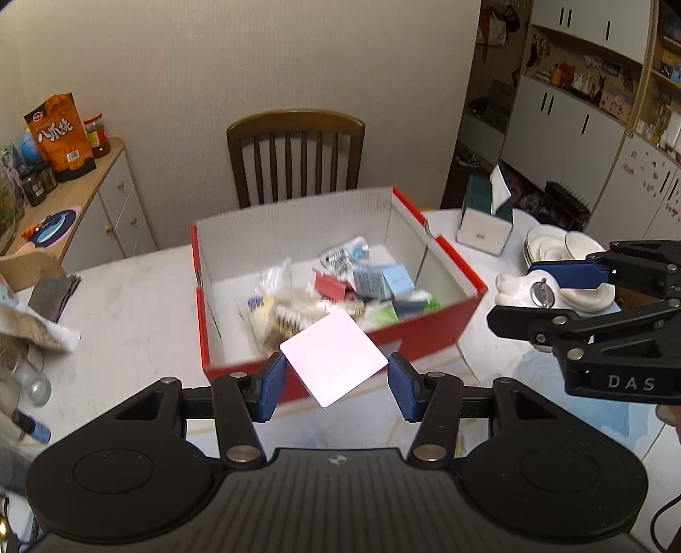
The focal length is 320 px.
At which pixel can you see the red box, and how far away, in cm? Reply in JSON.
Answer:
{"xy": [426, 332], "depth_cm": 31.2}

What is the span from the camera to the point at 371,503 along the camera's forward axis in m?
0.044

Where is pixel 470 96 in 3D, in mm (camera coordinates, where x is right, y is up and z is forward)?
(1270, 1776, 2456)

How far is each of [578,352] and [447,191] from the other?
234.9cm

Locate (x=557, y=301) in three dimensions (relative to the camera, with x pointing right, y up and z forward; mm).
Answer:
(134, -11, 160)

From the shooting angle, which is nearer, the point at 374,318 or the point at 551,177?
the point at 374,318

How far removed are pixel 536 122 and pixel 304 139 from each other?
1.946 metres

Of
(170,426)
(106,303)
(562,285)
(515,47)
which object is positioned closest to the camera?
(170,426)

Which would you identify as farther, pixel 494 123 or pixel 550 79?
pixel 494 123

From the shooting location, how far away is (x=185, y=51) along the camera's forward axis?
27.05 inches

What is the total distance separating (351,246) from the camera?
467 millimetres

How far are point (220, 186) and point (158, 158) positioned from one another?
0.262 meters

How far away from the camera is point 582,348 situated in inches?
3.96

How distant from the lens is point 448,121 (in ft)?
3.748

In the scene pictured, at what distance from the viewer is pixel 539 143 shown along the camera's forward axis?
1.873m

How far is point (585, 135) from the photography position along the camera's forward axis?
4.810 ft

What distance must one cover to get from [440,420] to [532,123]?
2.641 meters

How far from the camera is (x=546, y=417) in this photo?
7.0cm
